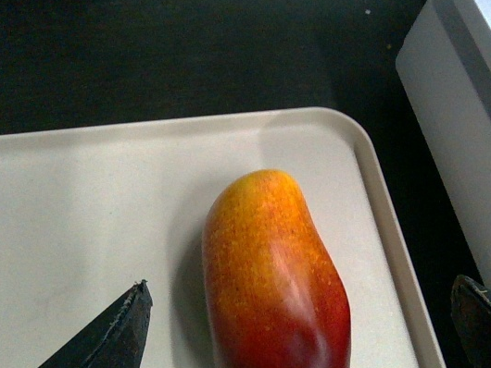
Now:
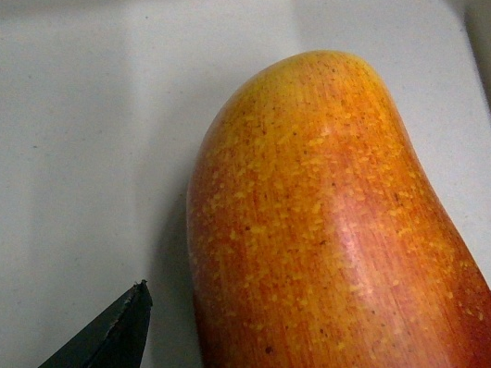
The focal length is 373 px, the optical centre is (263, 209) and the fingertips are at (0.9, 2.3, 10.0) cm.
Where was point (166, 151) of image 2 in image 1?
[186, 215]
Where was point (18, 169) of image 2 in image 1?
[100, 225]
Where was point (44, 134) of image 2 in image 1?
[117, 206]
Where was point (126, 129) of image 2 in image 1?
[164, 204]
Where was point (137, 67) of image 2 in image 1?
[171, 171]
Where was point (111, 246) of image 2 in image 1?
[152, 267]
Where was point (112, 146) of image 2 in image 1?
[155, 212]
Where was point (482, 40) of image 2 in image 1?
[363, 160]
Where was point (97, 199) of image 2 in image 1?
[145, 241]
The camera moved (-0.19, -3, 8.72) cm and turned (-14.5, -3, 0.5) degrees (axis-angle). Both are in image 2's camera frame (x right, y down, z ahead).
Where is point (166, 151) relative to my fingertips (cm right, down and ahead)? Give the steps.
Match in image 1: (186, 215)
Lens distortion: small
With the camera's turn undone = (186, 215) rotated by (14.5, 3, -0.5) degrees = (204, 120)
Shift in x = 204 − 166 = 38 px
Pixels from centre = 204 − 263 = -59 px
Depth = (focal length × move right − pixels from centre × move ahead) ÷ shift = (373 × (-0.19) − (-59) × 8.72) ÷ 38 = (-70.87 − (-514.48)) ÷ 38 = 443.61 ÷ 38 = 11.7 cm
Right of the camera = (x − centre x) × depth ÷ focal length = (166 − 263) × 11.7 ÷ 373 = -3.0 cm
Down from the camera = (y − centre y) × depth ÷ focal length = (151 − 209) × 11.7 ÷ 373 = -1.8 cm
From the fingertips = (right, down, depth) − fingertips = (-3.0, -1.8, 11.7) − (0.9, 2.3, 10.0) = (-3.9, -4.1, 1.7) cm
Would closing now pinch that exact spot? no
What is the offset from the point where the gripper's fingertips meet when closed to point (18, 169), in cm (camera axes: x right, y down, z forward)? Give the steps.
Match in image 1: (100, 225)
Lens distortion: small
With the camera's turn undone = (100, 225) rotated by (14.5, 3, -0.5) degrees = (119, 131)
Shift in x = 119 − 18 = 101 px
Pixels from centre = 119 − 263 = -144 px
Depth = (focal length × move right − pixels from centre × move ahead) ÷ shift = (373 × (-0.19) − (-144) × 8.72) ÷ 101 = (-70.87 − (-1255.68)) ÷ 101 = 1184.81 ÷ 101 = 11.7 cm
Right of the camera = (x − centre x) × depth ÷ focal length = (18 − 263) × 11.7 ÷ 373 = -7.7 cm
Down from the camera = (y − centre y) × depth ÷ focal length = (169 − 209) × 11.7 ÷ 373 = -1.3 cm
From the fingertips = (right, down, depth) − fingertips = (-7.7, -1.3, 11.7) − (0.9, 2.3, 10.0) = (-8.6, -3.6, 1.7) cm
Would closing now pinch that exact spot? no
